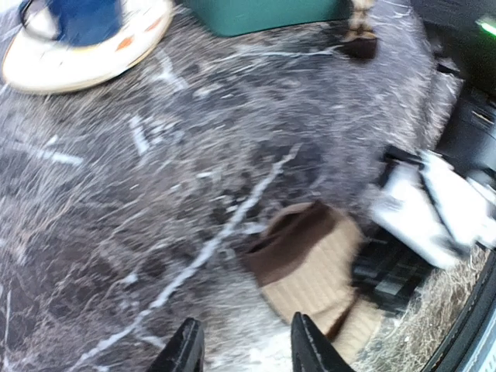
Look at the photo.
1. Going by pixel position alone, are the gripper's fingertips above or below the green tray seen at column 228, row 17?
The gripper's fingertips appear below the green tray seen at column 228, row 17 in the photo.
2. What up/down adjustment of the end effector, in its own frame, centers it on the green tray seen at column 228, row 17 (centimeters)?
Go 15.1 cm up.
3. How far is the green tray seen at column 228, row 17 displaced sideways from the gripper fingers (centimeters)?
1.7 cm to the left or so.
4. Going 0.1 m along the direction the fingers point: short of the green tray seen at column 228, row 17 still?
yes
